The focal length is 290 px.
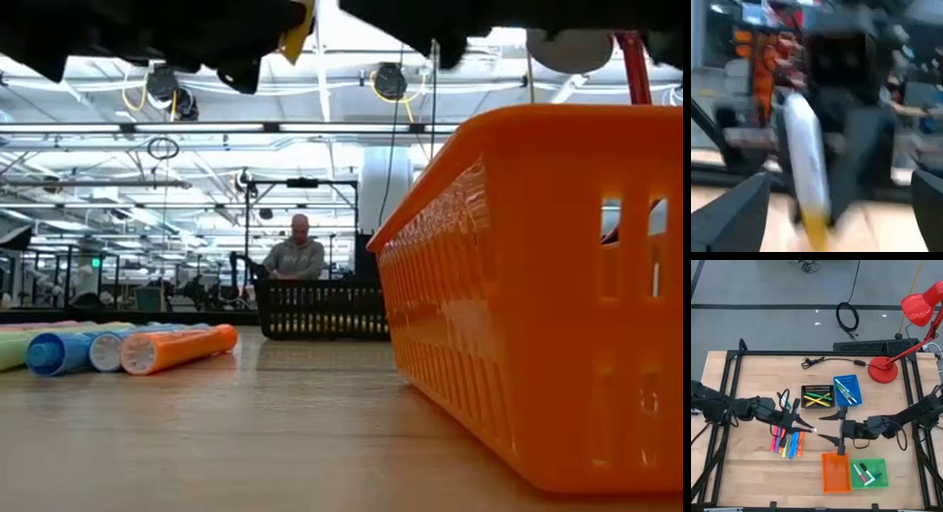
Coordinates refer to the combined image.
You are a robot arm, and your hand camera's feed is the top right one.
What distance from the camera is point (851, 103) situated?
20.8cm

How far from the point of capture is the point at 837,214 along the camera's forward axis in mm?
140

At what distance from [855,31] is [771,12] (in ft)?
8.138

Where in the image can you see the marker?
(807, 172)

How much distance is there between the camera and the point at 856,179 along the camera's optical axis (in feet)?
0.516

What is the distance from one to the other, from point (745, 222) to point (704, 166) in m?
0.548

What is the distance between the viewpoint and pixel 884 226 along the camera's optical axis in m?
0.507

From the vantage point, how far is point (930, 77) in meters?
2.218

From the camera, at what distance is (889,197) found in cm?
58.9

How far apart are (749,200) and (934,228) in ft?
0.184

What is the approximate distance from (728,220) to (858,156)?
0.106 m

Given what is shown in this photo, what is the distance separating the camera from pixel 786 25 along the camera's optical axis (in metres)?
2.342

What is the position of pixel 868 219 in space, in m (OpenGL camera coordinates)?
(0.091, -0.168, -0.520)

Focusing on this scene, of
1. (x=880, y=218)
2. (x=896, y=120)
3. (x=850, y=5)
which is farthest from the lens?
(x=880, y=218)

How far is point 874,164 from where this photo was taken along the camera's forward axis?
7.32 inches

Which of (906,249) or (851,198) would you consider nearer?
(851,198)

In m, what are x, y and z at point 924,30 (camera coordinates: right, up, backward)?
(1.671, 1.490, -4.586)

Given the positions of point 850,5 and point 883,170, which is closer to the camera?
point 883,170
